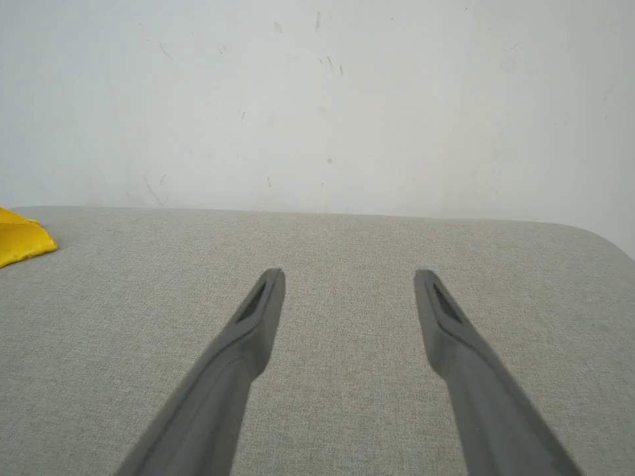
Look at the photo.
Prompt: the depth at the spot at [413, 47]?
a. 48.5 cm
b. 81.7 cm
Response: a.

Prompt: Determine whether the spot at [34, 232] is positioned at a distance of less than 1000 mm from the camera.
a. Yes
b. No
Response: a.

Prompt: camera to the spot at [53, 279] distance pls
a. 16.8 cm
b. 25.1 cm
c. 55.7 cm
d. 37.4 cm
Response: d.

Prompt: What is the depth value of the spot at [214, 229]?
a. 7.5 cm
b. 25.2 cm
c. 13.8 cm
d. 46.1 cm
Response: d.

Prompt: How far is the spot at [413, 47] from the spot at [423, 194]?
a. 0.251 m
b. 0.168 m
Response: a.

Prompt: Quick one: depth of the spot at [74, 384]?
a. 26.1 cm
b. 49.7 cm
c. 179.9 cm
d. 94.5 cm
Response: a.

